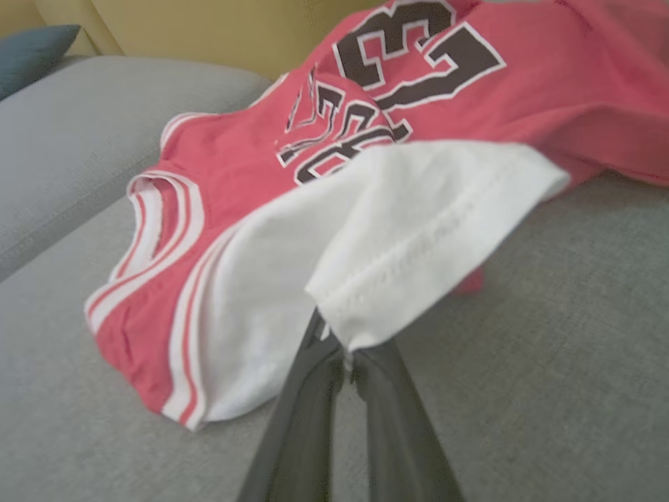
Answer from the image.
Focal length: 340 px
How far does the camera sit from the pinched sleeve at (x=415, y=224) (centimeters)? A rough figure will do. Say it as you would aloud.
Eight centimetres
Depth check: which is nearer the camera, the spot at (x=605, y=460) or the spot at (x=175, y=91)?
The spot at (x=605, y=460)
Estimate the depth separation of the spot at (x=502, y=86) relative to the spot at (x=56, y=459). Give it in centimeters. A rough figure will do. Say it as you would aloud.
Three centimetres
Camera-to-spot at (x=417, y=116) range (centimeters)? A rough figure will do. Say it as you would aloud.
Eighteen centimetres
Say the depth of the spot at (x=622, y=218). Give it in centimeters. A rough figure will do. Say it as you would aloud.
Fourteen centimetres
Distance, the spot at (x=605, y=460) to the pinched sleeve at (x=415, y=224) (centimeters)? A rough figure will do. Say it as you would aloud.
Nine centimetres
